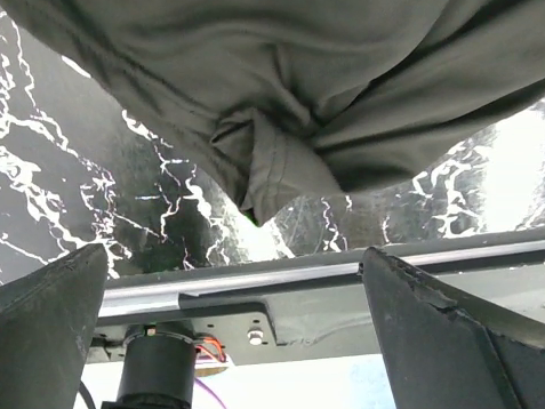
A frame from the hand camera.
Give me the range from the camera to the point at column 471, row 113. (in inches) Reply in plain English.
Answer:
Maybe 9.1 in.
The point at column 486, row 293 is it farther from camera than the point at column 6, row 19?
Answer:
yep
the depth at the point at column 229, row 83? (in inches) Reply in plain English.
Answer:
8.6 in, roughly.
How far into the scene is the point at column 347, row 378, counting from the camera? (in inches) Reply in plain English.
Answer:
19.0 in, roughly.
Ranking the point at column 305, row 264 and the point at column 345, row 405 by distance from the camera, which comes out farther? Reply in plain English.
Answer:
I'd go with the point at column 345, row 405.
